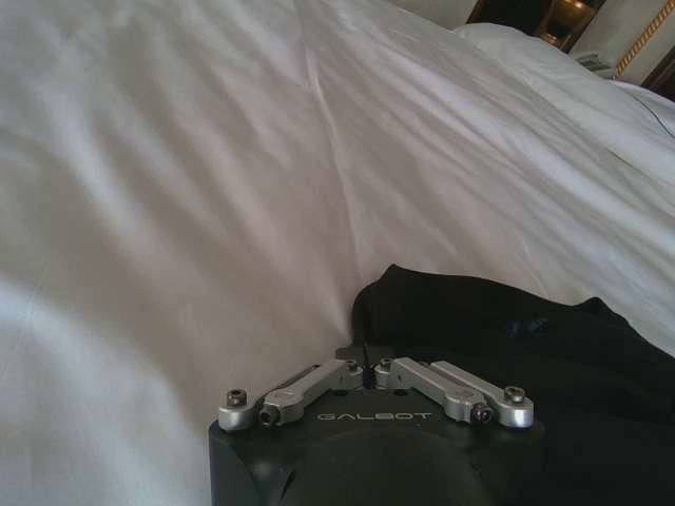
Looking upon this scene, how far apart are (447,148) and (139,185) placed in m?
0.345

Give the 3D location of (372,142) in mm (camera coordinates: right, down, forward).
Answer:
(33, -111, 399)

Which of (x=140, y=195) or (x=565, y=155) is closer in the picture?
(x=140, y=195)

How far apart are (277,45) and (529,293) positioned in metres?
0.399

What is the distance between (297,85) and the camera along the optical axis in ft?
1.405

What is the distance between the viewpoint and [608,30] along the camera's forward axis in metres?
2.068

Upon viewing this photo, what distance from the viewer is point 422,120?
0.515m

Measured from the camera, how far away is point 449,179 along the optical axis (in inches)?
16.31

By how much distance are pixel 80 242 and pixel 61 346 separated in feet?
0.207

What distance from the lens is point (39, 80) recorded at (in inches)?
10.53

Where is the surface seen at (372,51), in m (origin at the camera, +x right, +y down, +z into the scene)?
(0.054, -0.327, 0.652)

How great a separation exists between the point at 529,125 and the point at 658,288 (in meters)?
0.327

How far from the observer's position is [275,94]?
39.5 centimetres

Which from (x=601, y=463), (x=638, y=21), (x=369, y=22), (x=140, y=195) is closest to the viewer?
(x=601, y=463)

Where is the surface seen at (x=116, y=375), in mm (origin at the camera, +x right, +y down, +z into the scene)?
(-80, 42, 149)

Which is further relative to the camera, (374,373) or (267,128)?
(267,128)

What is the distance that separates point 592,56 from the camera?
1.890 metres

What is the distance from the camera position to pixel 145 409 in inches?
5.71

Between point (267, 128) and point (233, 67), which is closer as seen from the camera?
point (267, 128)

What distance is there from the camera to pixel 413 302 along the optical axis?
252 millimetres

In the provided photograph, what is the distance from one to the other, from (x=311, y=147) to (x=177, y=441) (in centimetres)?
25.6

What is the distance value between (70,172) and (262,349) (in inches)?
5.77

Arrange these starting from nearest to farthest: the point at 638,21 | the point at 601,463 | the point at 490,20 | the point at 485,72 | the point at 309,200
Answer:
the point at 601,463, the point at 309,200, the point at 485,72, the point at 638,21, the point at 490,20
